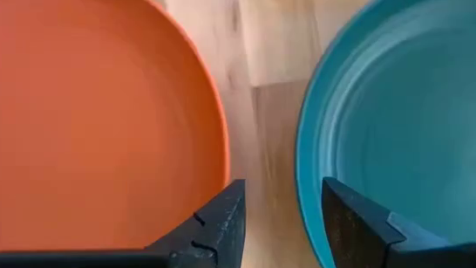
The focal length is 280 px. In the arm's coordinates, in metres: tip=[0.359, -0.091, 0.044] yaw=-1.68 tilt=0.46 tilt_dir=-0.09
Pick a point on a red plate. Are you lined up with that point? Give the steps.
Red plate: at (78, 115)
Spot straight below the gripper: (277, 184)
Error right in the image ≈ -0.114 m
Error up in the image ≈ 0.038 m
Image right, in the arm's axes = (cos(yaw), sin(yaw)) = (cos(-1.68), sin(-1.68)) = (-0.109, -0.994)
Image up, in the arm's axes = (-sin(yaw), cos(yaw)) = (0.994, -0.109)
Move = error right * image right + error up * image up = -0.114 * (-0.109, -0.994) + 0.038 * (0.994, -0.109) = (0.050, 0.109) m
New position = tip + move = (0.359, -0.091) + (0.050, 0.109) = (0.409, 0.018) m
Length of the move = sqrt(0.050^2 + 0.109^2) = 0.120 m
Lined up (within 0.02 m)? 0.120 >= 0.02, so no
